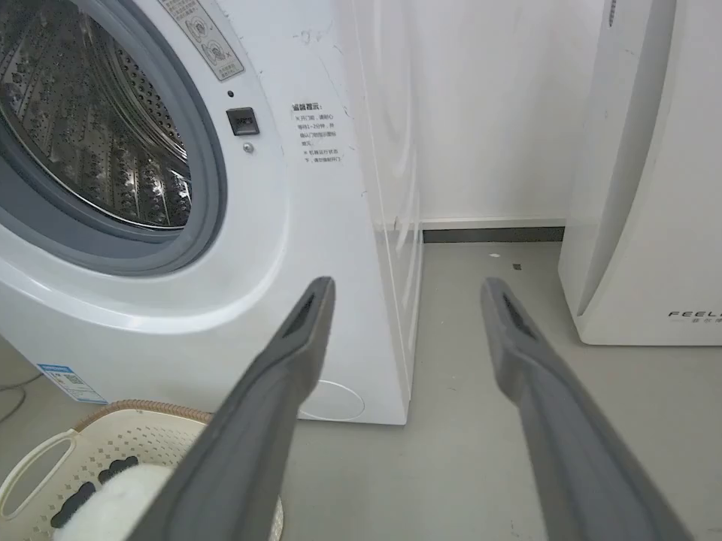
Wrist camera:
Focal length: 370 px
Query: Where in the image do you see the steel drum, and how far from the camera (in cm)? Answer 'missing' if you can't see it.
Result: column 86, row 119, 55.7cm
